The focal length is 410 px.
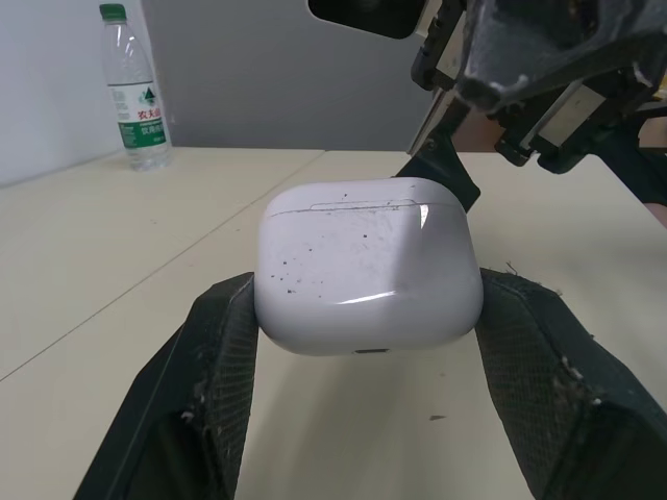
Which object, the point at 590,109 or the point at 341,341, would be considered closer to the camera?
the point at 341,341

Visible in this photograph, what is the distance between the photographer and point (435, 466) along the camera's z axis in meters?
0.16

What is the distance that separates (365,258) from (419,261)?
1.1 cm

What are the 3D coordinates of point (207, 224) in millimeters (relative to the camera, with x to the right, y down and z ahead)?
(-123, -26, 401)

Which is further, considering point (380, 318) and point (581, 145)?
point (581, 145)

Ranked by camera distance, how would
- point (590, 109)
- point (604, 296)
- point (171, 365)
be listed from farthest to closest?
point (604, 296)
point (590, 109)
point (171, 365)

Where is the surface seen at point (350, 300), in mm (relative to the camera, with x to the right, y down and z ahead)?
(3, 10, 82)

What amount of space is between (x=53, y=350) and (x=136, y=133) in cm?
42.9

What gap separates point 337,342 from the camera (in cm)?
8.5

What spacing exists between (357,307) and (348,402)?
124 millimetres

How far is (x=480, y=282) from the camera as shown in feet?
0.29

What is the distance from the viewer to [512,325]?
0.08 m

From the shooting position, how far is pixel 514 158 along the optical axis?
133 mm

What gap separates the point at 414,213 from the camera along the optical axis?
0.310 ft

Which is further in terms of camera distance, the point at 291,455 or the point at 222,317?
the point at 291,455

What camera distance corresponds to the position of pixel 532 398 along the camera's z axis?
68 mm

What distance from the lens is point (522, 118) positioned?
0.407ft

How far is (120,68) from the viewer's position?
1.834 ft

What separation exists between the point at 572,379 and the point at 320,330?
44 millimetres

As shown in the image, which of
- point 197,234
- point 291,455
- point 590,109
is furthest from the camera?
point 197,234

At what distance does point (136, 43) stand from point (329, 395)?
22.93 inches

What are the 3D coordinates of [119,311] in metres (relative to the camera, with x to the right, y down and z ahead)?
(-0.143, 0.041, 0.273)

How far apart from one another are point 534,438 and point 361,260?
0.145 feet
